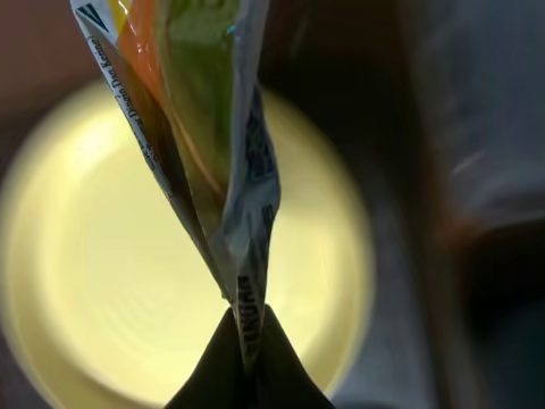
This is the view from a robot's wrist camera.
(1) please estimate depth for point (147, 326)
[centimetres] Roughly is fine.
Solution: About 19 cm from the camera.
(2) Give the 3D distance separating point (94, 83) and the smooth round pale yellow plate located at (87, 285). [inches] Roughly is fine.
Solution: My estimate is 4 in.
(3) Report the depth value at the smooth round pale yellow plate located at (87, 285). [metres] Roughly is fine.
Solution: Looks like 0.19 m.
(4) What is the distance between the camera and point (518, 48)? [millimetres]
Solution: About 172 mm from the camera.
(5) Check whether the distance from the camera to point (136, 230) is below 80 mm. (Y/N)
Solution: N
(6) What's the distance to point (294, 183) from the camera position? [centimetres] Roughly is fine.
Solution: Depth: 18 cm.
